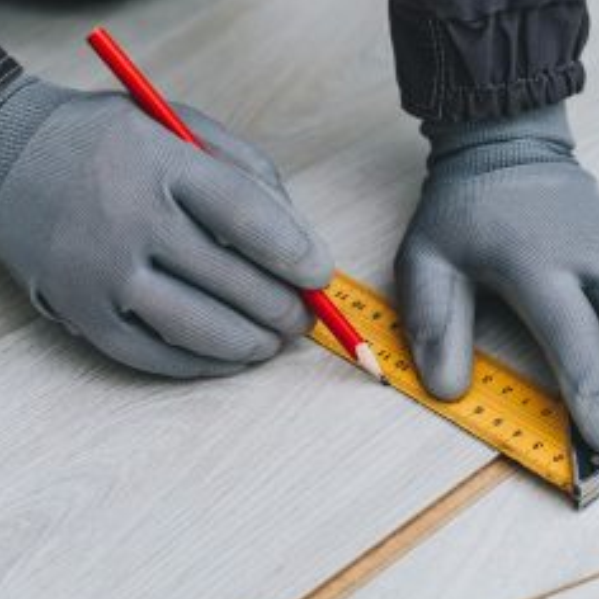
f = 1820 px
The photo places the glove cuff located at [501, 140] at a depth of 836 mm.
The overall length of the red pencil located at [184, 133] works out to 195 mm.
